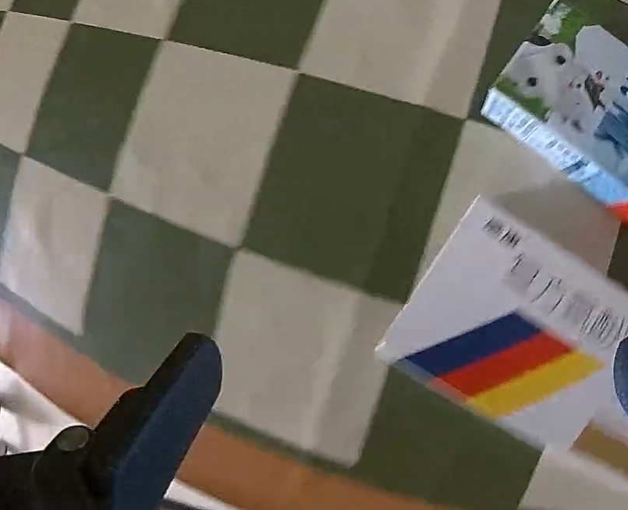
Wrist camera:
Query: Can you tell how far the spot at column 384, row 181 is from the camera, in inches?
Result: 6.9 in
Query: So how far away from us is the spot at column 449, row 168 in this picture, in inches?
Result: 6.7 in
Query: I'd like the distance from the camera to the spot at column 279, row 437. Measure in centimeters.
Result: 19.0 cm
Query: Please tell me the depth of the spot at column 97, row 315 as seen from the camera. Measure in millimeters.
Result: 211 mm
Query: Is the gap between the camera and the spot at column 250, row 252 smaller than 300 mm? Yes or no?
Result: Yes
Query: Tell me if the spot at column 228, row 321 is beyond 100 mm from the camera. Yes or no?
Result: Yes
